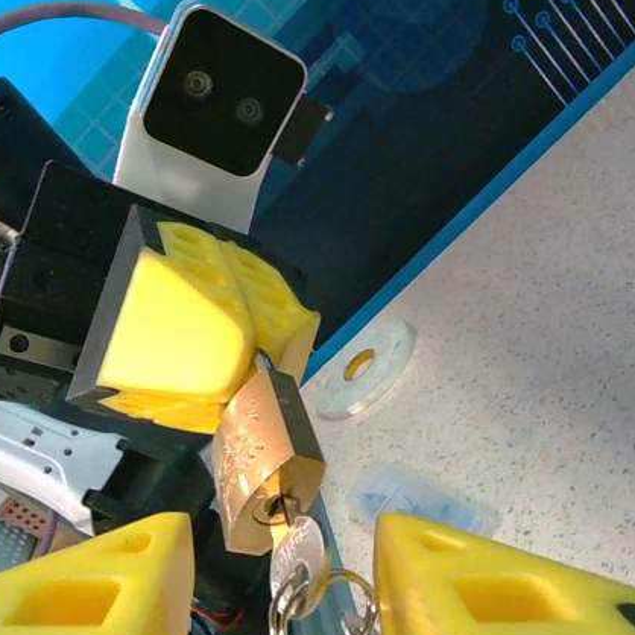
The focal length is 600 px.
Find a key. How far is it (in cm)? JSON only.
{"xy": [300, 552], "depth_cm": 9.2}
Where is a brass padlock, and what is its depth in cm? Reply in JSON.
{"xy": [266, 456], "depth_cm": 9.9}
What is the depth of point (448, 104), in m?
0.70
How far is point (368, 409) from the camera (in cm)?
55.0
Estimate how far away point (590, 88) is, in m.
0.69
